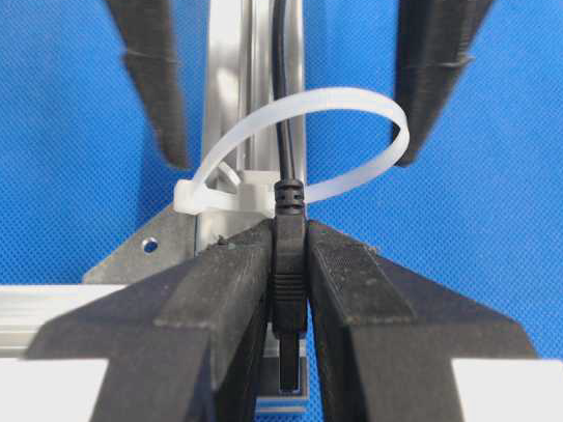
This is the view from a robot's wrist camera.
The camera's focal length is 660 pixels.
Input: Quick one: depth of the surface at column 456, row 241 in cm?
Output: I'd say 21 centimetres.
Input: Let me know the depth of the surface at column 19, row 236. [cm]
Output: I'd say 20 centimetres.
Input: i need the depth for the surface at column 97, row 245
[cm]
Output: Looks like 20 centimetres.
